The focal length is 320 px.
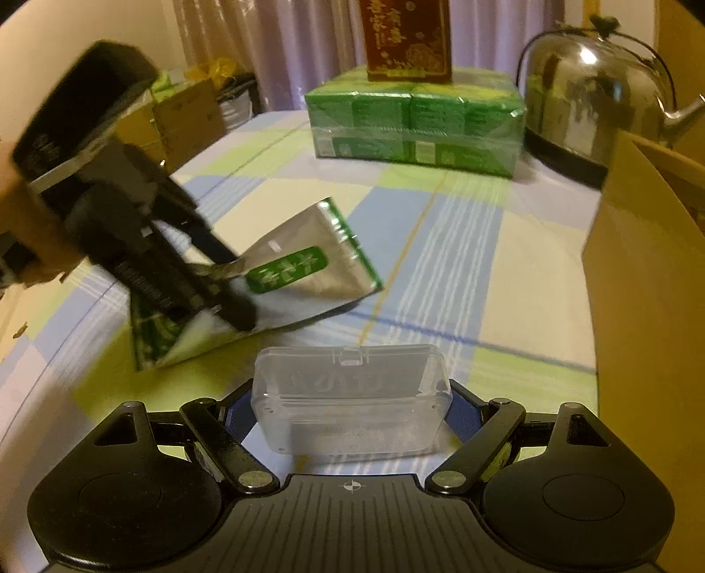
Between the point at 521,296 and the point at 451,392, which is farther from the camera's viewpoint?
the point at 521,296

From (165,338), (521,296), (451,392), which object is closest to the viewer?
(451,392)

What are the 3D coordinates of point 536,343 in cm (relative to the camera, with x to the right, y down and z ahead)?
(12.6, 2.6, 19.7)

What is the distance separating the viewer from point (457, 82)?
33.4 centimetres

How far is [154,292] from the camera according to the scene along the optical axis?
142 millimetres

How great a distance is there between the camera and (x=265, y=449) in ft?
0.513

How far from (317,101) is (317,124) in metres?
0.031

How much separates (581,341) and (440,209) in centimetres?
18.2

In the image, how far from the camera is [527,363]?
189 mm

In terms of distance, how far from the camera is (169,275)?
0.145m

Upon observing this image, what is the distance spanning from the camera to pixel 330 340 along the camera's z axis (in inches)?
8.66

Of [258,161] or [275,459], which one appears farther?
[258,161]

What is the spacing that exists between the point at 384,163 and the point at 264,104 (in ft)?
4.354

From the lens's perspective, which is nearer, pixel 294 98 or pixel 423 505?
pixel 423 505

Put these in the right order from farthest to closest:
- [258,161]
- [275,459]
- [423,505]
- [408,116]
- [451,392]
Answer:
[258,161] → [408,116] → [275,459] → [451,392] → [423,505]

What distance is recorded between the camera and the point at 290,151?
17.36 inches

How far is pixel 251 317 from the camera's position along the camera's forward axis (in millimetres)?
211

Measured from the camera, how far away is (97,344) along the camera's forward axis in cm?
23.7

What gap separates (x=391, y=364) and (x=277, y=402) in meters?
0.043

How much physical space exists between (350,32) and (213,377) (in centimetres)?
137.7

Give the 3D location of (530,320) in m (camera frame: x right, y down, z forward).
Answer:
(0.127, 0.011, 0.210)

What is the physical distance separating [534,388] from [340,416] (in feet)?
0.434

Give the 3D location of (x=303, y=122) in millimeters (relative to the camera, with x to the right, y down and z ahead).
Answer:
(-85, -330, 528)
